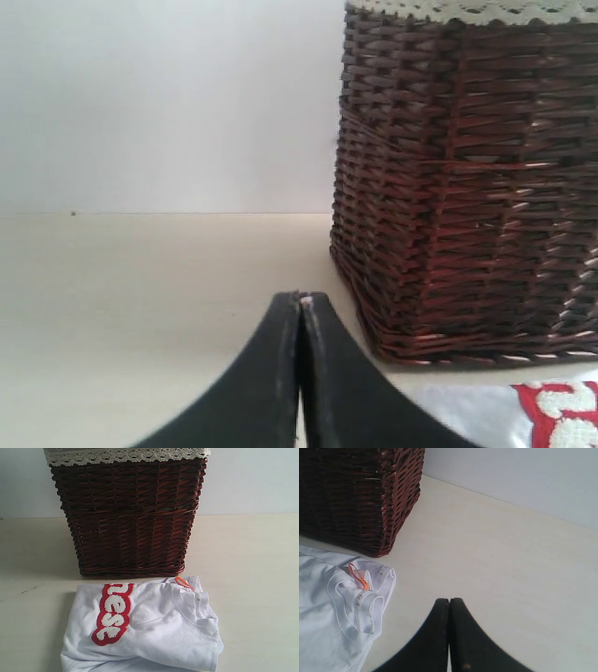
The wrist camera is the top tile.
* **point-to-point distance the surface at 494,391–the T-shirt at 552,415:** 4.0 centimeters
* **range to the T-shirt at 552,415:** 33.0 centimeters
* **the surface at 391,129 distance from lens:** 36.5 centimeters
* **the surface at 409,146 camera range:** 34.3 centimeters
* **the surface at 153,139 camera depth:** 62.9 centimeters
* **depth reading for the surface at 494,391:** 35.1 centimeters
